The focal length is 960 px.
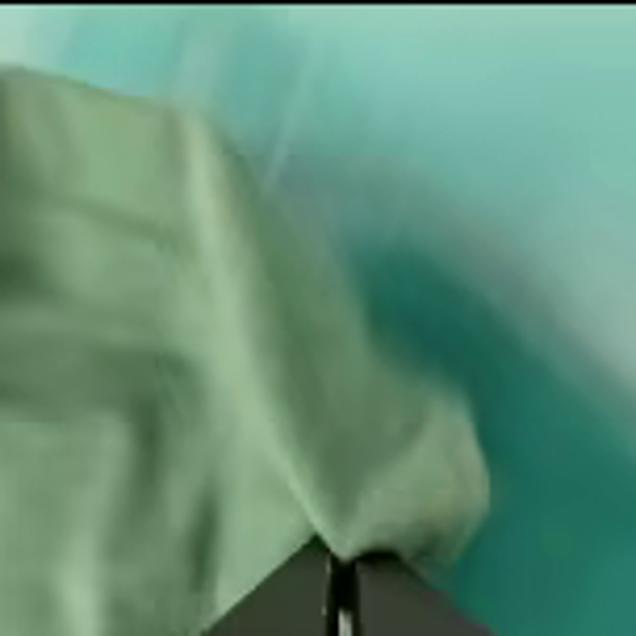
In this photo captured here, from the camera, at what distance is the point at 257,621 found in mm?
124

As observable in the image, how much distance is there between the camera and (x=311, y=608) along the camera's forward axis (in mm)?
128

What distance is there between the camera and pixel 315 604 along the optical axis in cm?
13.0

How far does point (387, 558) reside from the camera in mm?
148

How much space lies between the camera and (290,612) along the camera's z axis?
0.414 ft

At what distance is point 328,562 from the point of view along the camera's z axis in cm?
14.7
